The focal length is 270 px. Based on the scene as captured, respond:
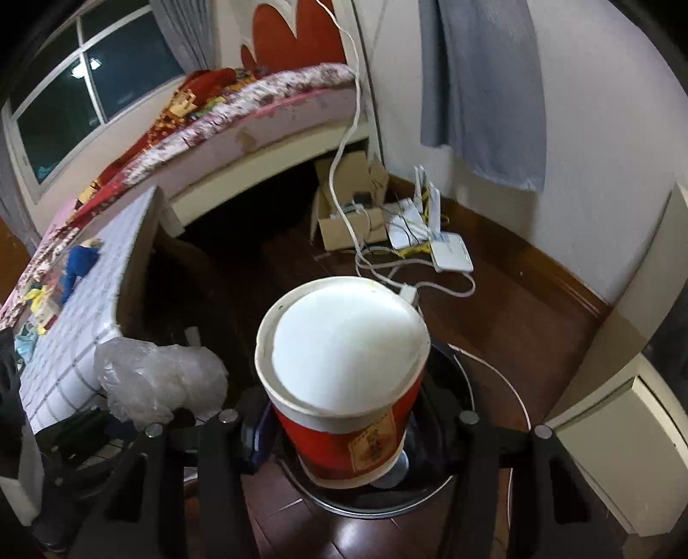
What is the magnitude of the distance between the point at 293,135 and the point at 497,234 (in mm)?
678

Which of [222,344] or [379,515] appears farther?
[222,344]

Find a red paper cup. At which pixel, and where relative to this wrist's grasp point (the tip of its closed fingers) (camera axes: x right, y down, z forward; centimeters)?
(344, 387), offset (-0.2, -1.3, -6.4)

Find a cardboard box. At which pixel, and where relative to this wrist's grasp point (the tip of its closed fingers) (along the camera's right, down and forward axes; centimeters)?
(354, 218), offset (2.1, -26.6, 62.7)

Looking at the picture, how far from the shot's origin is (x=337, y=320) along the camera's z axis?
7.9 centimetres

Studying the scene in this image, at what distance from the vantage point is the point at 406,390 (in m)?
0.064

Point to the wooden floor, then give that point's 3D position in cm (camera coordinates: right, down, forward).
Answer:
(516, 323), at (40.9, 6.5, 54.1)

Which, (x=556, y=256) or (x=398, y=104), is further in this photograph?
(x=398, y=104)

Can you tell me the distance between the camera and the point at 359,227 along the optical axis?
0.769m

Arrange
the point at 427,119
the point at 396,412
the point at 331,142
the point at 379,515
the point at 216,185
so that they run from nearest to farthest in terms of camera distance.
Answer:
1. the point at 396,412
2. the point at 379,515
3. the point at 427,119
4. the point at 216,185
5. the point at 331,142

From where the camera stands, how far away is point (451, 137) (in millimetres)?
480

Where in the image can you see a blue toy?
(79, 262)

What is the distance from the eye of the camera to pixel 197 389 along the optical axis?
12.3 cm

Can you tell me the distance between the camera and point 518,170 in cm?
34.8

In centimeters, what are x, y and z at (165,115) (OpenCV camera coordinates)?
(-102.0, -102.1, 95.5)

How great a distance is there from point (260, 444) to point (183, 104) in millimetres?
1598

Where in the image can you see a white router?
[452, 255]

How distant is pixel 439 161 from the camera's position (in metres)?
0.716

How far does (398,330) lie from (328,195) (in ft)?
3.052

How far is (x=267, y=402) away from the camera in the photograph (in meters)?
0.081

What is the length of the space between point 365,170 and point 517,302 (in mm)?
683

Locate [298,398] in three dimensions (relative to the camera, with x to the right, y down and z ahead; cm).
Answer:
(-1.2, 2.6, 6.3)
